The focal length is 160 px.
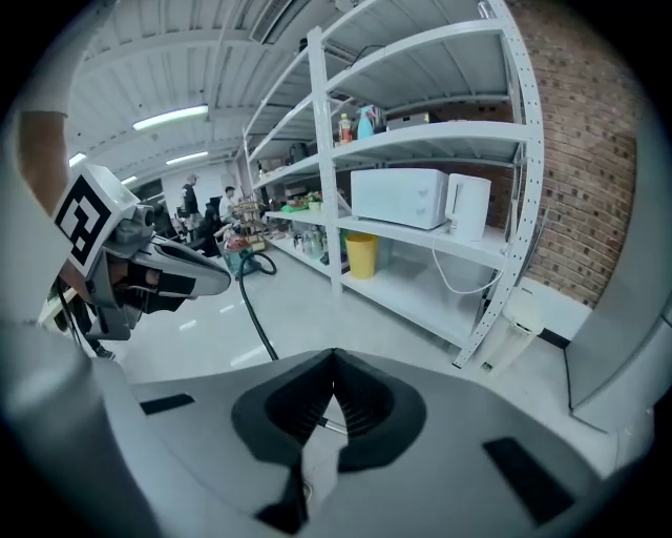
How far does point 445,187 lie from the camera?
1.854ft

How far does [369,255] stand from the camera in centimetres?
100.2

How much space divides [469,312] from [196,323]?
1.94 metres

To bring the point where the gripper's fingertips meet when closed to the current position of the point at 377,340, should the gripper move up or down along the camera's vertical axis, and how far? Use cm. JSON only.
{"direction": "down", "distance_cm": 34.4}

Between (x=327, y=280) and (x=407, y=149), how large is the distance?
118.6cm

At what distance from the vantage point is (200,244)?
1.71 meters

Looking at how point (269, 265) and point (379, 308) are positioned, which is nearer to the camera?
point (379, 308)

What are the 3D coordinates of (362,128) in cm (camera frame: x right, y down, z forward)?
(13.7, -70.6, 62.1)

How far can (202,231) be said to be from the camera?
2235 mm

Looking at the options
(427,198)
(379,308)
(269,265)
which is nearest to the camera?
(427,198)

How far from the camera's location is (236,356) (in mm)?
794

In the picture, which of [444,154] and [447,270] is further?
[447,270]

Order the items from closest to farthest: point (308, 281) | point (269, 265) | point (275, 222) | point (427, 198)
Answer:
point (427, 198), point (308, 281), point (269, 265), point (275, 222)

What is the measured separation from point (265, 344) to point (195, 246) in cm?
173.1

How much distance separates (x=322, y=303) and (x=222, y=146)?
562.3cm

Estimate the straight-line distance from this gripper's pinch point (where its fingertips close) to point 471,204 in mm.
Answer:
689

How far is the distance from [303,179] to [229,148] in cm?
442.1

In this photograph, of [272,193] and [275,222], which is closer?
[275,222]

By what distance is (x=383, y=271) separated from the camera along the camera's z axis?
118.0 cm

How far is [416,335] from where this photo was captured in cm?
85.0

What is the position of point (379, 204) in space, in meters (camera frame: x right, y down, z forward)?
(0.215, -0.326, 0.717)

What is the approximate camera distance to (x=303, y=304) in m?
1.20

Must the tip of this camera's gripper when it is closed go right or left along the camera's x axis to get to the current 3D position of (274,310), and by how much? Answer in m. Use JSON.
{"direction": "left", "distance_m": 0.456}

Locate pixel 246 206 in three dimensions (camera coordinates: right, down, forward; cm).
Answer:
(-128.0, -94.7, 202.9)

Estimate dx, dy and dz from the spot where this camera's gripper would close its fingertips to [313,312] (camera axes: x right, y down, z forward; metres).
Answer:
(-0.147, 0.238, 1.007)

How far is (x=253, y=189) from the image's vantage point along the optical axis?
217.1 centimetres

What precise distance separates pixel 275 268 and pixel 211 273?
167.0 centimetres
